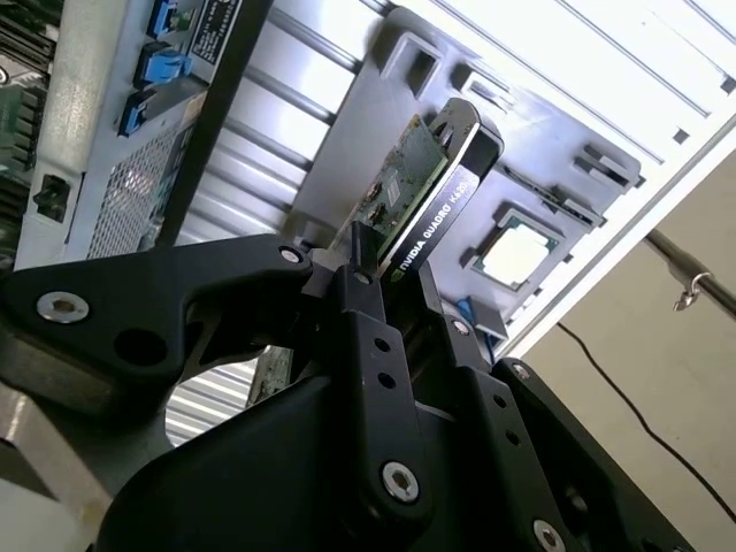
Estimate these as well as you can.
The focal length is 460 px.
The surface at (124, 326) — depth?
67 millimetres
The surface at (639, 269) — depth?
1368 millimetres
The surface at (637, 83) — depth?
310 millimetres
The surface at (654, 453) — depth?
1843 millimetres
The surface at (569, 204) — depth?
330 millimetres
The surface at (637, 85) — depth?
310 millimetres
